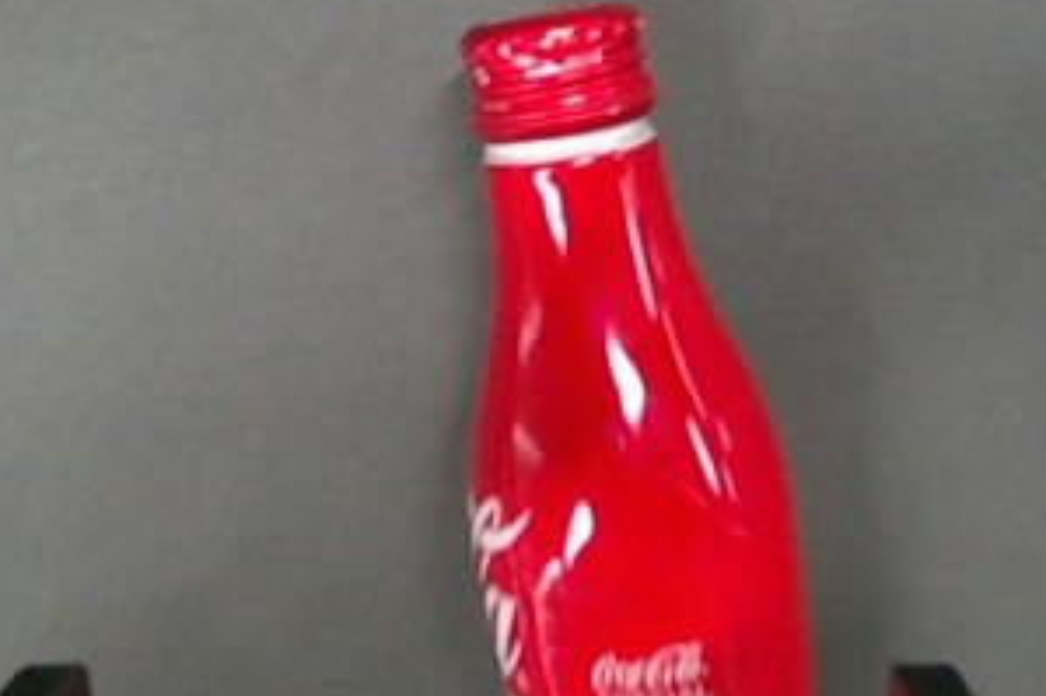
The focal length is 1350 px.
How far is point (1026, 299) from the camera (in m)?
0.241
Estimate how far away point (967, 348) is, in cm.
24.2
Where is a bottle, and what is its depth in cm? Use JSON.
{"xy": [627, 480], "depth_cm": 19.6}
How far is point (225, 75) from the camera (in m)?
0.229
